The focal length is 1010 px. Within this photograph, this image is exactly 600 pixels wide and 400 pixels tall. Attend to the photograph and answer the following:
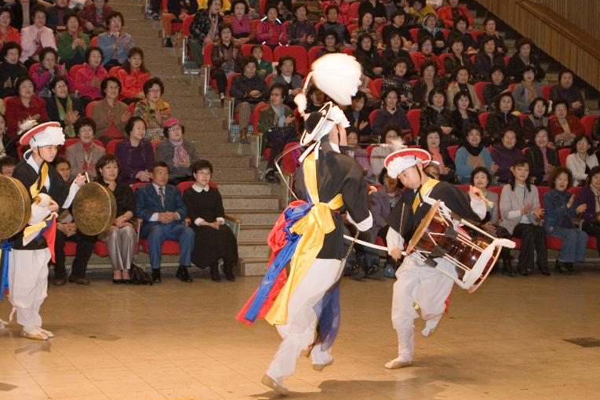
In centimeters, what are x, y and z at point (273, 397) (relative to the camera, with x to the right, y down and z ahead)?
(-16, 120, 622)

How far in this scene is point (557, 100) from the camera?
538 inches

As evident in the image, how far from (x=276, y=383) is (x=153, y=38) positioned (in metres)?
9.63

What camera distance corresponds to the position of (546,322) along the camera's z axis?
8.72 meters

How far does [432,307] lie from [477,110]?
266 inches

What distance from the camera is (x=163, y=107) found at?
39.4 ft

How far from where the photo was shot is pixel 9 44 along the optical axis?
11.9 metres

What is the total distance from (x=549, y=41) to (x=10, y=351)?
1058cm

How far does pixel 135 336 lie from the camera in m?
7.88

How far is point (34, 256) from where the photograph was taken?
25.3 feet

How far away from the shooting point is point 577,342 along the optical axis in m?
7.93

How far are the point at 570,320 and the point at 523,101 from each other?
5751 mm

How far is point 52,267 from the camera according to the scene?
10.6 meters

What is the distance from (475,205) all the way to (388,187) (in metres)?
4.25

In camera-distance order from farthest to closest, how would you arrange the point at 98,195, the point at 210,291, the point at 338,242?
1. the point at 210,291
2. the point at 98,195
3. the point at 338,242

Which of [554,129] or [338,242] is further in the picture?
[554,129]

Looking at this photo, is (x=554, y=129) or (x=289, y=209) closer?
(x=289, y=209)

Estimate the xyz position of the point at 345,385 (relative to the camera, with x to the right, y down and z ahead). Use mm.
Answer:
(292, 1189, 6549)

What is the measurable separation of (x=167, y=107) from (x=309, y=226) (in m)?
6.23

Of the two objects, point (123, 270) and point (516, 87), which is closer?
point (123, 270)

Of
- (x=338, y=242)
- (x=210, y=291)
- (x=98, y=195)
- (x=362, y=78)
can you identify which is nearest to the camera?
(x=338, y=242)

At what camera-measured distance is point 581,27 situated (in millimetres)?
15946

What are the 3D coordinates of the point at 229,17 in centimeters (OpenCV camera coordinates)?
(-98, -254, 1405)
